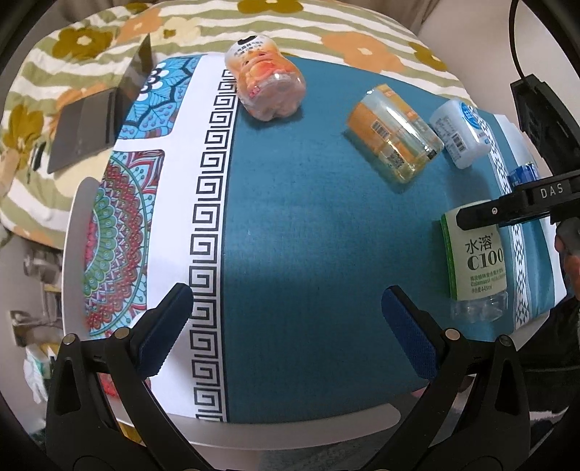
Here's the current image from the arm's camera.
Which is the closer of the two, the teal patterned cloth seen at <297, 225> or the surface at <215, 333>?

the surface at <215, 333>

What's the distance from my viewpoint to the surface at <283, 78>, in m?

about 0.153 m

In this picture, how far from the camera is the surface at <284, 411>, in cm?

about 13.1 cm

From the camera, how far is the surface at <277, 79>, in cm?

about 15.1 cm

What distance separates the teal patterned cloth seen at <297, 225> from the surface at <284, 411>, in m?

about 0.157 m

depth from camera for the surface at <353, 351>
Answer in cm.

about 15.3 cm

